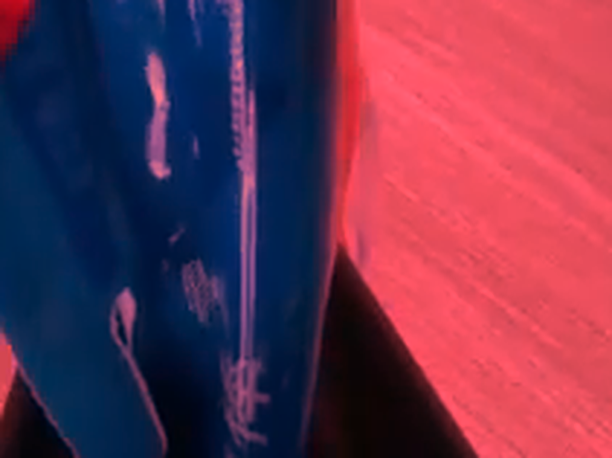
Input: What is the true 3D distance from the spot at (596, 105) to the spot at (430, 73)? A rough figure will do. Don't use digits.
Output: Five centimetres
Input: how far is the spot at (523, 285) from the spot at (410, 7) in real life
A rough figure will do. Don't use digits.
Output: Ten centimetres
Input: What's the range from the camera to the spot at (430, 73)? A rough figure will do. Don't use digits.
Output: Thirty-one centimetres
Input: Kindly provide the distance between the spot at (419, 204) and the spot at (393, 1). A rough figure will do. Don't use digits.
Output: Seven centimetres
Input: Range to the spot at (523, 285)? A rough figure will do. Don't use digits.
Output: Twenty-eight centimetres
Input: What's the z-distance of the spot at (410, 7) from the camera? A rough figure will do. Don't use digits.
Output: Thirty-two centimetres
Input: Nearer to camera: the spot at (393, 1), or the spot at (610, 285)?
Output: The spot at (610, 285)
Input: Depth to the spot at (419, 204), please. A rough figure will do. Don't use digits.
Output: Thirty centimetres
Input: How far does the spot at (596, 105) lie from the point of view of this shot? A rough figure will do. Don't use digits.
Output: Twenty-nine centimetres
